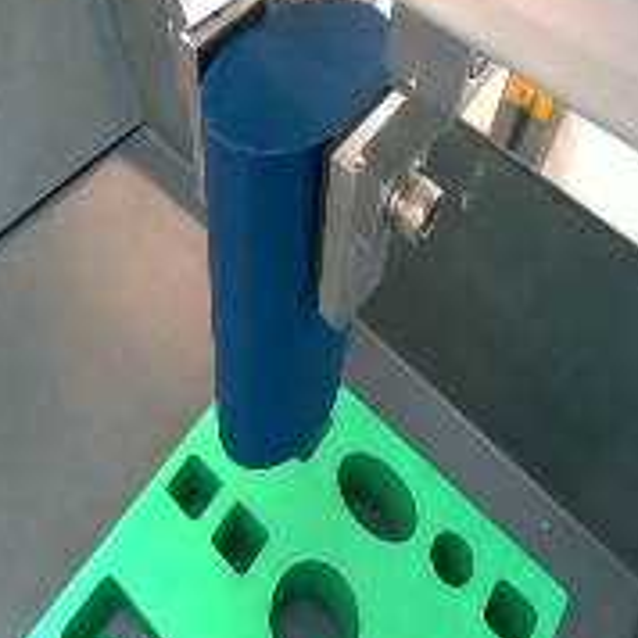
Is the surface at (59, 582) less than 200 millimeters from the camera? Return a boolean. False
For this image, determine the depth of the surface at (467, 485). 435 millimeters
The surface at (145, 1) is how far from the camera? 491 millimeters
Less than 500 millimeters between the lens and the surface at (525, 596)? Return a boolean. True
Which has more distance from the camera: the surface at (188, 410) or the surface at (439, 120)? The surface at (188, 410)
